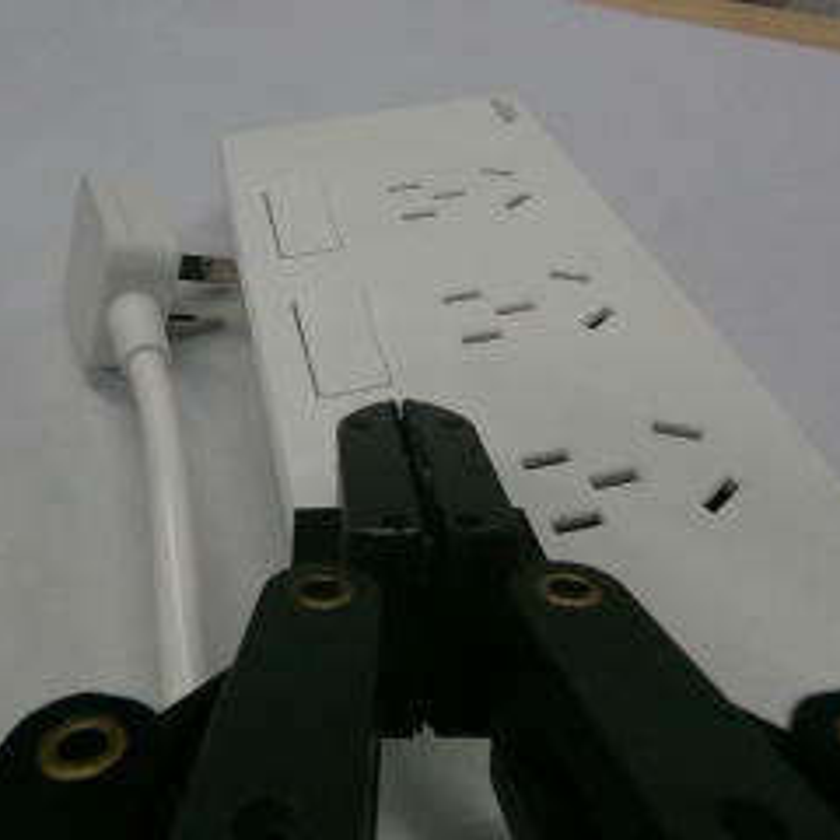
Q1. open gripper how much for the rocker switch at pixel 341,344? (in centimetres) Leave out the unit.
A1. 1.4

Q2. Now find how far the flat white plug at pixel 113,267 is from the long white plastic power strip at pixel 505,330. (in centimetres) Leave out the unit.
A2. 8.0

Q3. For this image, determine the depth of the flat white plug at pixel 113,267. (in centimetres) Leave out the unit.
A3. 15.6

